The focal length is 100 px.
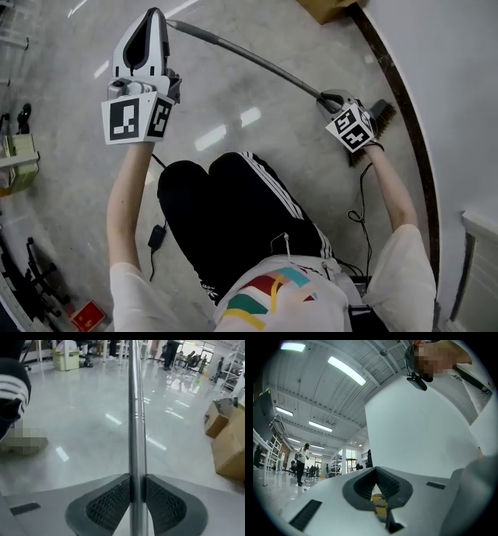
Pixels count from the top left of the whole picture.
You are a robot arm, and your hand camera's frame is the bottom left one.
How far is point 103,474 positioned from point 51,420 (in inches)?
14.40

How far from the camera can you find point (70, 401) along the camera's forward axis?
23.21 inches

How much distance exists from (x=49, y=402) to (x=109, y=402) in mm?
371

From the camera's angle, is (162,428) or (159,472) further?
(162,428)

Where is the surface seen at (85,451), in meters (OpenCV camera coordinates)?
(-0.130, 0.048, 0.367)

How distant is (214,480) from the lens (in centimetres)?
32.3

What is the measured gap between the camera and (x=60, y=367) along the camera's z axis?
41.11 inches

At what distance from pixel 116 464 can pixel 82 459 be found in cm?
11.5

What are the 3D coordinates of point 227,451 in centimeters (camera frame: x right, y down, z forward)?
(42.6, 7.7, 30.8)

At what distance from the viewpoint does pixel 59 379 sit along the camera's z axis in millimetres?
878

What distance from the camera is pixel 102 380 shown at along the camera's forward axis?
0.909 meters

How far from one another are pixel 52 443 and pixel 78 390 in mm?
504

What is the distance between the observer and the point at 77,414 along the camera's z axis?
50.9cm

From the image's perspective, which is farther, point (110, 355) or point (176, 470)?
point (110, 355)

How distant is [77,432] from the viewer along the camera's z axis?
425mm

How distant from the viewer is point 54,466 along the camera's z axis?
31.4cm
